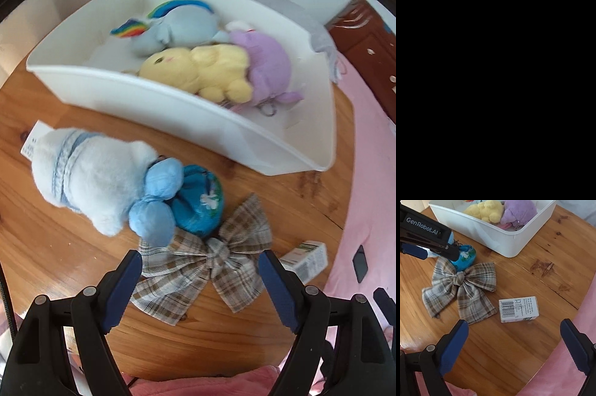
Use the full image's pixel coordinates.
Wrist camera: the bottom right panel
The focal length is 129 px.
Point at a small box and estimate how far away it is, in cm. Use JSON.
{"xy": [519, 309], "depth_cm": 18.6}
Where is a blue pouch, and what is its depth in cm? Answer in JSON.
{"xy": [464, 260], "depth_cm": 23.0}
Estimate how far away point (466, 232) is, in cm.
27.6
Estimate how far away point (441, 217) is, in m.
0.279
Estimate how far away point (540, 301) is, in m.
0.239
